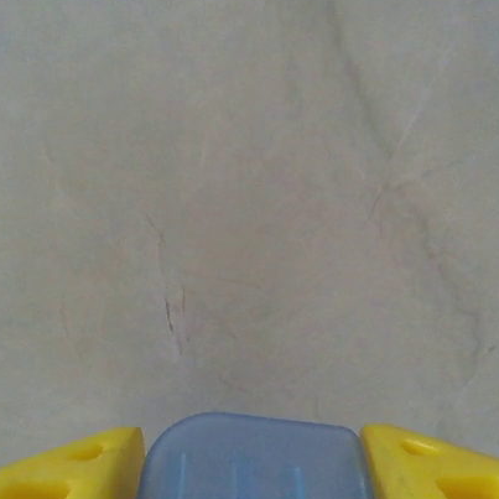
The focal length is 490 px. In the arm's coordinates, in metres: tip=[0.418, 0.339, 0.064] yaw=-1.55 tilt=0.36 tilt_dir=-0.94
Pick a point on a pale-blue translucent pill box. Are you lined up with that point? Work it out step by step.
Pale-blue translucent pill box: at (255, 485)
Going straight down, the gripper lands at: (247, 453)
Offset right in the picture ≈ -0.003 m
Offset up in the picture ≈ 0.006 m (measured in the arm's xy plane; from this camera angle, the point appears below the landing spot)
Picture right, in the arm's axes = (cos(yaw), sin(yaw)) = (cos(-1.55), sin(-1.55)) = (0.021, -1.000)
Picture up, in the arm's axes = (-sin(yaw), cos(yaw)) = (1.000, 0.021)
Move = offset right × picture right + offset up × picture up = -0.003 × (0.021, -1.000) + 0.006 × (1.000, 0.021) = (0.006, 0.003) m
Goal = tip + move = (0.418, 0.339) + (0.006, 0.003) = (0.424, 0.342) m
Distance to move = √(0.006² + 0.003²) = 0.007 m
Lined up (within 0.02 m)? 0.007 < 0.02, so yes
